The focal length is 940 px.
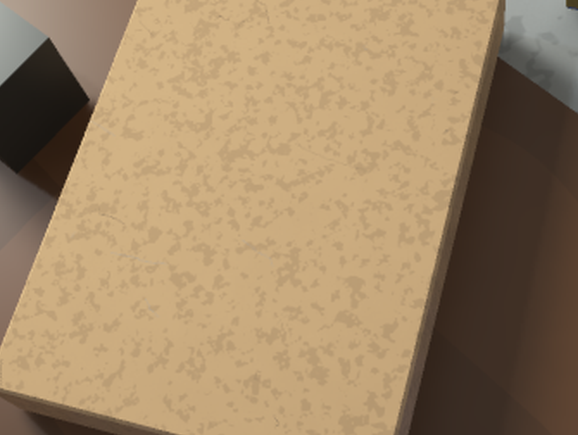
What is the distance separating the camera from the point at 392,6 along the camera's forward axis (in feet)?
0.801

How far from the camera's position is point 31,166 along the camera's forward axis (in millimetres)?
268

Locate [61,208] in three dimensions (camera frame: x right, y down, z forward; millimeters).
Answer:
(-57, -2, 235)

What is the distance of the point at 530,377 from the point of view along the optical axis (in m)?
0.219

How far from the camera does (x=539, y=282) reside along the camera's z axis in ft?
0.749

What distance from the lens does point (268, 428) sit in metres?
0.202

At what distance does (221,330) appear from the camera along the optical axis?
0.701 feet

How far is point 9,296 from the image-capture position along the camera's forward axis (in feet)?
0.824

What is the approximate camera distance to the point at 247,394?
20.6cm

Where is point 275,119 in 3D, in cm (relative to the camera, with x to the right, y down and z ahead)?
(-0.3, -2.4, 23.6)

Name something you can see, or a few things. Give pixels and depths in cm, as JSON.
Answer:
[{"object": "box", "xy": [263, 216], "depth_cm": 22.5}]
